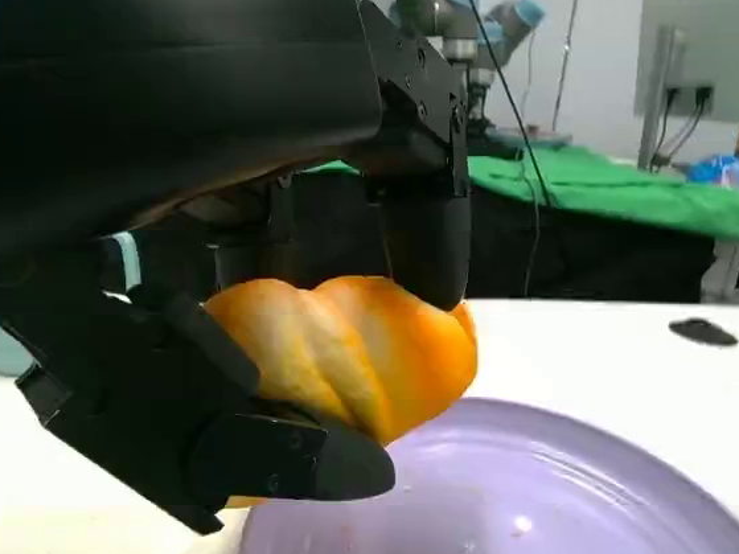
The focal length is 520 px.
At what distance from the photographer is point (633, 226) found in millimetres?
772

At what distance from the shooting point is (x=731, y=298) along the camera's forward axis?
2.699 ft

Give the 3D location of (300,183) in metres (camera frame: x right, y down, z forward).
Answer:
(-0.093, -0.129, 0.716)

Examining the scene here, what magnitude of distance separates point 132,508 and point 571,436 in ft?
0.72

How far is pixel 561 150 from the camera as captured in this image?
4.406 feet

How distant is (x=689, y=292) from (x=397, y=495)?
75.6 cm

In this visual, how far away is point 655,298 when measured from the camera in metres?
0.81

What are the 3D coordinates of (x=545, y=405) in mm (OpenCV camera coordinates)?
(121, 89, 354)

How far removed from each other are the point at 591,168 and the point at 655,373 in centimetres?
64.7

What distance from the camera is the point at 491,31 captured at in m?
1.18

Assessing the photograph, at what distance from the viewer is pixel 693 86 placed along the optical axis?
1.20 metres

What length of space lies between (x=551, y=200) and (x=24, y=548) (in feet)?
2.33

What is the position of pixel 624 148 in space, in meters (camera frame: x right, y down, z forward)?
(1.027, -0.519, 2.044)

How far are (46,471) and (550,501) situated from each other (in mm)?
247

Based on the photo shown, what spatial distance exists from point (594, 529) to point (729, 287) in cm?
75.9

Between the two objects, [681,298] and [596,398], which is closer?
[596,398]

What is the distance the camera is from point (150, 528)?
0.756ft

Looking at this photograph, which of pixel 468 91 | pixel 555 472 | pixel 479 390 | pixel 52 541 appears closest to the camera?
pixel 52 541

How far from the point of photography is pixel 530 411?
0.29 metres

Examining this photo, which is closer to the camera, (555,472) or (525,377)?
(555,472)

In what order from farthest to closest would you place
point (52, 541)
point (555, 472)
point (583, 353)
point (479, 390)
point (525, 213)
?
point (525, 213)
point (583, 353)
point (479, 390)
point (555, 472)
point (52, 541)

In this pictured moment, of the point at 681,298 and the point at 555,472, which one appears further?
the point at 681,298

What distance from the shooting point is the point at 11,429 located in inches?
11.34
